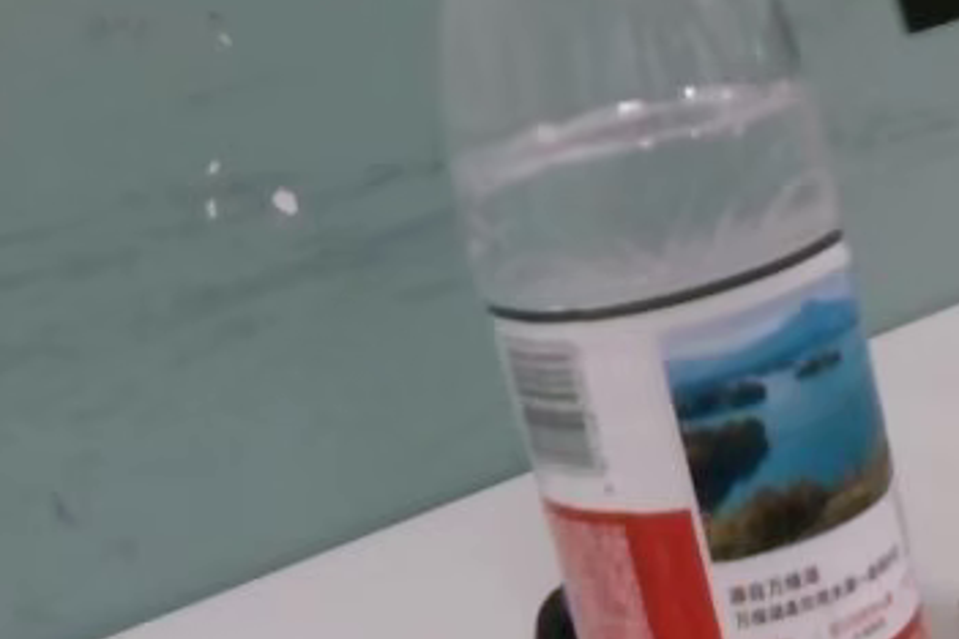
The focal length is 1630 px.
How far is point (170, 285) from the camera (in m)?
0.56
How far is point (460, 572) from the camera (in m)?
0.53
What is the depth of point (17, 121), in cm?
53.0
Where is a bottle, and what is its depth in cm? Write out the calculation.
Pixel: (648, 214)
Endpoints: (498, 336), (847, 259)
Apparent size = √((847 - 498)² + (336 - 259)²) = 357 px
Real size ≈ 5.9 cm
Depth = focal length · real size / apparent size = 1630 · 5.9 / 357 = 26.9 cm
